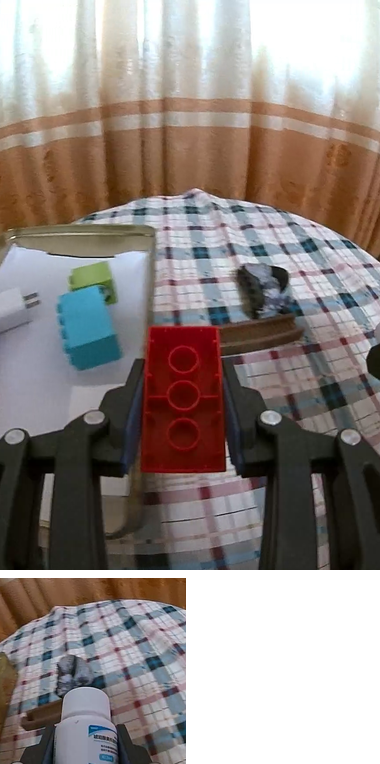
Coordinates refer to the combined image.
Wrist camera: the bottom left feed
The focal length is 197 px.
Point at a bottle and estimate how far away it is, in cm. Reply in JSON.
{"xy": [85, 740], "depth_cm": 9.1}
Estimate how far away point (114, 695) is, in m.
0.24
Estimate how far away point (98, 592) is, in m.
0.56
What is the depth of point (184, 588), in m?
0.65
